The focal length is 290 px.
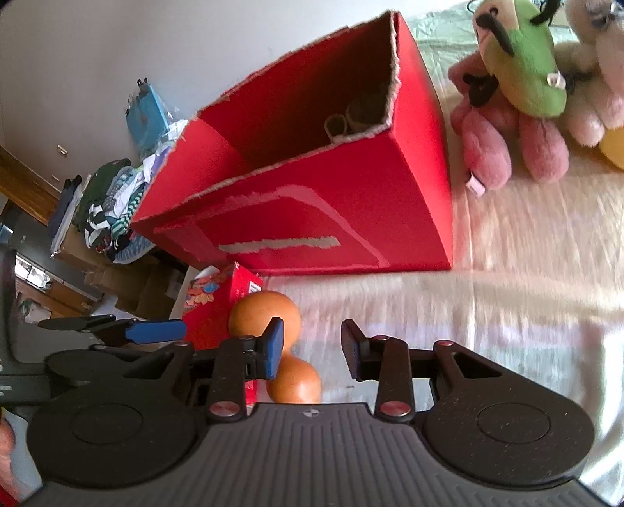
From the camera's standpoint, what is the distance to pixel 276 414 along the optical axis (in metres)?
0.054

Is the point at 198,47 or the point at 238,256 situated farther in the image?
the point at 198,47

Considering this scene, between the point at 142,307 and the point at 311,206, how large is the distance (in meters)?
1.349

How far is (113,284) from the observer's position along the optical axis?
3.655 ft

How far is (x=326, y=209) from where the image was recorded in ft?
0.548

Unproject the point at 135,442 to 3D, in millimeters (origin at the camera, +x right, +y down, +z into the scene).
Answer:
(-33, 36, 38)

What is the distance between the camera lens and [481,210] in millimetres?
201

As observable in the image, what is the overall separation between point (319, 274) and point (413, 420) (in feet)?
0.693

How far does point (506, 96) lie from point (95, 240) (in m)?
1.028

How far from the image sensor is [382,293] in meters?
0.219

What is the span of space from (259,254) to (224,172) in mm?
203

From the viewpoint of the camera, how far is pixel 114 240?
29.23 inches

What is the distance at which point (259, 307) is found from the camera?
0.221m

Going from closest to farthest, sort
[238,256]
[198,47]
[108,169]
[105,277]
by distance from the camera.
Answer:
[238,256] < [198,47] < [108,169] < [105,277]

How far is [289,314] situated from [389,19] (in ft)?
0.902

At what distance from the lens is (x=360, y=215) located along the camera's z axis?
0.538 feet

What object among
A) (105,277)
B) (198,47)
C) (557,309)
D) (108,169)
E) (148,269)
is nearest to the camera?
(557,309)

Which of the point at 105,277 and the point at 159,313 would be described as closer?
the point at 105,277

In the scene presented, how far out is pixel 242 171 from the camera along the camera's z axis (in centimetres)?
42.3

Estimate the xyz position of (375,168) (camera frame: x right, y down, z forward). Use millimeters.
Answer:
(29, -39, 128)

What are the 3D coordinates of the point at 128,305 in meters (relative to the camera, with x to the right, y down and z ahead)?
(-0.941, 0.275, 1.260)

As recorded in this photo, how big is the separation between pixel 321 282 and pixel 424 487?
0.738ft

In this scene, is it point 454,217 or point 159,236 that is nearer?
point 454,217
